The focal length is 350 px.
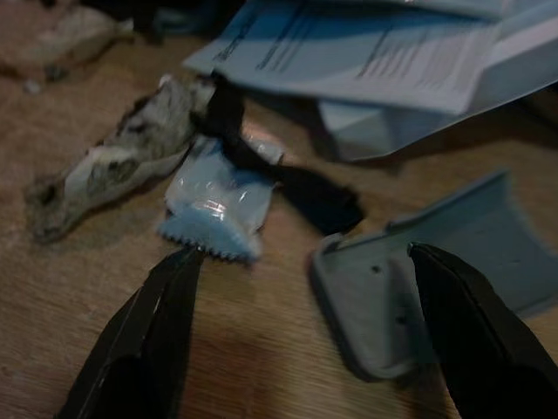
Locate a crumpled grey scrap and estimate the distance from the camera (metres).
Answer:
[113, 166], 0.120 metres

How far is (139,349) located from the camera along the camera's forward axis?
0.066 m

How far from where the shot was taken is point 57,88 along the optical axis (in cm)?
16.7

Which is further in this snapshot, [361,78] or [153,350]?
[361,78]

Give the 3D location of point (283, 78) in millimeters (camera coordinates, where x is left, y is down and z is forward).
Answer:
(-4, -61, 163)

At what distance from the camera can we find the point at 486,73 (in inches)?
5.10

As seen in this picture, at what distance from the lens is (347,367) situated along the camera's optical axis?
0.351 ft

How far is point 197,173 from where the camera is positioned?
5.36 inches

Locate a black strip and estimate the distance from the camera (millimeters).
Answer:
(296,187), 135 millimeters

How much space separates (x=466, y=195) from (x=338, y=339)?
0.232 ft

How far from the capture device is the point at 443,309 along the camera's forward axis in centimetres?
8.7

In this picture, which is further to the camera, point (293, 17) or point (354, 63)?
point (293, 17)

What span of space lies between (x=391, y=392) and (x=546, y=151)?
0.480ft

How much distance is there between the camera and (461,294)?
0.079m

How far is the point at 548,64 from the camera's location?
13.1cm

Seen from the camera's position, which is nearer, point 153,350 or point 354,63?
point 153,350

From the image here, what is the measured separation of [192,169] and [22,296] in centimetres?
6.8

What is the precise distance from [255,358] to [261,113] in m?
0.110

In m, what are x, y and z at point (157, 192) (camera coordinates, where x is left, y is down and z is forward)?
(0.045, -0.007, 0.136)

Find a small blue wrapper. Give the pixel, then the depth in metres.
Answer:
(217, 206), 0.127 metres
